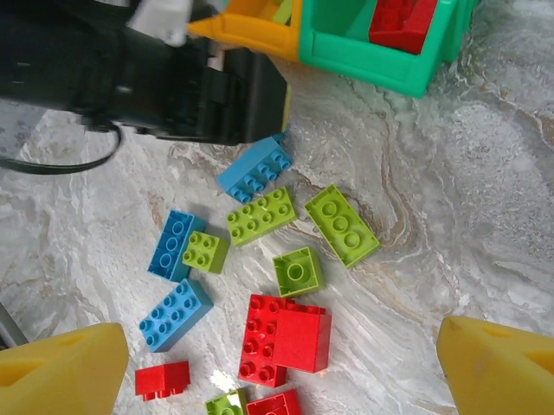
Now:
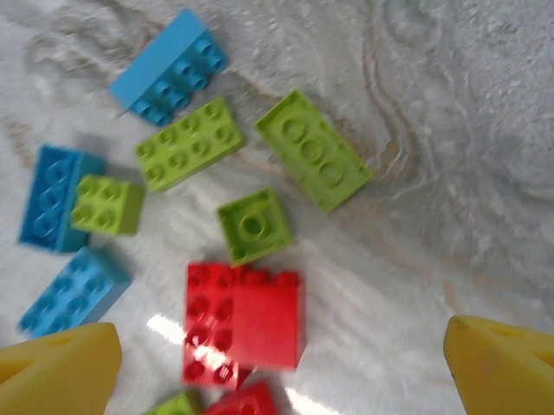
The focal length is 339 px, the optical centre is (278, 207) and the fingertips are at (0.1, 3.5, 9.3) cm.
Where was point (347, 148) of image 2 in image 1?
[365, 223]
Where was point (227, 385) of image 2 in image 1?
[267, 384]
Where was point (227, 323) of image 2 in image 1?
[272, 338]
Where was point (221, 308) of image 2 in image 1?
[269, 327]
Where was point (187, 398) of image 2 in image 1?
[238, 393]
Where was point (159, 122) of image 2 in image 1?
[243, 200]
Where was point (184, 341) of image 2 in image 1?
[242, 349]
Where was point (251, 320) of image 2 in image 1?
[287, 335]
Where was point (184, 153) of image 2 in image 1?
[257, 221]
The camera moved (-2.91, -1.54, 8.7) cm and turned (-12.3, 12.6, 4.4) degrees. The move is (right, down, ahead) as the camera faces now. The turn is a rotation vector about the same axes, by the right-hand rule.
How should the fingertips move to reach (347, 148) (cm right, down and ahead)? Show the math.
In image 1: (365, 223)
Lens distortion: small
Corrected for the turn = (365, 223) rotated by (12.3, -12.6, -4.4) degrees = (287, 146)
Disparity in x = 287 - 347 = -60 px
Pixels from centre = 287 - 278 = 9 px
Depth = (focal length * move right - pixels from centre * move ahead) / disparity = (339 * (-2.91) - 9 * 8.7) / (-60) = (-986.49 - 78.3) / (-60) = -1064.79 / (-60) = 17.7 cm
Right of the camera = (x - centre x) * depth / focal length = (347 - 278) * 17.7 / 339 = 3.6 cm
Down from the camera = (y - centre y) * depth / focal length = (148 - 207) * 17.7 / 339 = -3.1 cm
From the fingertips = (right, down, depth) - fingertips = (3.6, -3.1, 17.7) - (0.1, 3.5, 9.3) = (3.5, -6.6, 8.4) cm
Would the fingertips close on that exact spot? no
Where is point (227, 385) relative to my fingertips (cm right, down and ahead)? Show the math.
In image 1: (267, 384)
Lens distortion: small
Corrected for the turn = (267, 384) rotated by (12.3, -12.6, -4.4) degrees = (205, 306)
Disparity in y = 306 - 385 = -79 px
Pixels from centre = 306 - 207 = 99 px
Depth = (focal length * move down - pixels from centre * move ahead) / disparity = (339 * (-1.54) - 99 * 8.7) / (-79) = (-522.06 - 861.3) / (-79) = -1383.36 / (-79) = 17.5 cm
Right of the camera = (x - centre x) * depth / focal length = (227 - 278) * 17.5 / 339 = -2.6 cm
Down from the camera = (y - centre y) * depth / focal length = (385 - 207) * 17.5 / 339 = 9.2 cm
From the fingertips = (right, down, depth) - fingertips = (-2.6, 9.2, 17.5) - (0.1, 3.5, 9.3) = (-2.7, 5.7, 8.2) cm
Would the fingertips close on that exact spot? no
